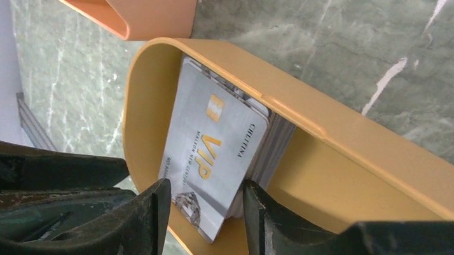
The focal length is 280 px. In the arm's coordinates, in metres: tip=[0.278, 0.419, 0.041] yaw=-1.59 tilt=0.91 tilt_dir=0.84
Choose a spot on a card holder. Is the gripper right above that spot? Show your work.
Card holder: pixel (355, 175)
Where the gripper would land: (206, 185)
Offset right in the image ≈ 0.065 m
Offset up in the image ≈ 0.018 m
Image right, in the arm's axes = (cos(yaw), sin(yaw)) = (cos(-1.59), sin(-1.59)) = (-0.019, -1.000)
Image up, in the arm's axes = (-sin(yaw), cos(yaw)) = (1.000, -0.019)
Move = offset right × image right + offset up × image up = 0.065 × (-0.019, -1.000) + 0.018 × (1.000, -0.019) = (0.017, -0.065) m
New position = tip + move = (0.278, 0.419) + (0.017, -0.065) = (0.295, 0.354) m
Length of the move = √(0.017² + (-0.065)²) = 0.067 m
Lined up (within 0.02 m)? 0.067 ≥ 0.02, so no
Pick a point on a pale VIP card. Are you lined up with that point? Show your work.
Pale VIP card: pixel (217, 127)
Where the gripper would land: (206, 185)
Offset right in the image ≈ 0.011 m
Offset up in the image ≈ 0.035 m
Image right, in the arm's axes = (cos(yaw), sin(yaw)) = (cos(-1.59), sin(-1.59)) = (-0.019, -1.000)
Image up, in the arm's axes = (-sin(yaw), cos(yaw)) = (1.000, -0.019)
Move = offset right × image right + offset up × image up = 0.011 × (-0.019, -1.000) + 0.035 × (1.000, -0.019) = (0.035, -0.012) m
New position = tip + move = (0.278, 0.419) + (0.035, -0.012) = (0.313, 0.407) m
Length of the move = √(0.035² + (-0.012)²) = 0.037 m
Lined up (within 0.02 m)? 0.037 ≥ 0.02, so no
